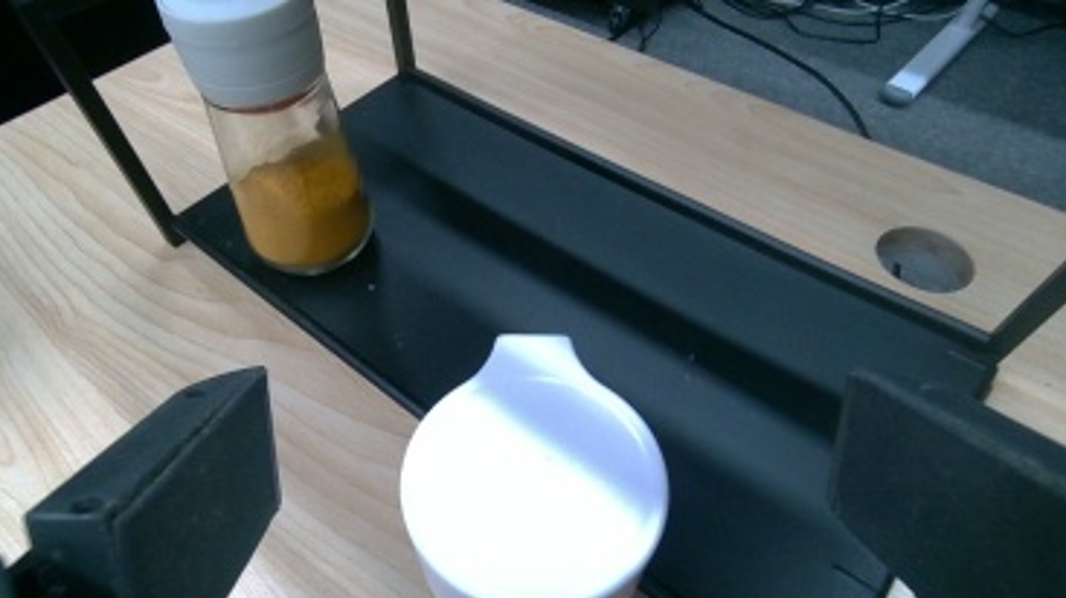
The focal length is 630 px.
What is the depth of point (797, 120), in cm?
42.3
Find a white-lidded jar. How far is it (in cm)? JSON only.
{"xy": [248, 44], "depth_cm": 23.1}
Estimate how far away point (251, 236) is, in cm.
32.0
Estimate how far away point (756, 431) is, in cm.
27.4
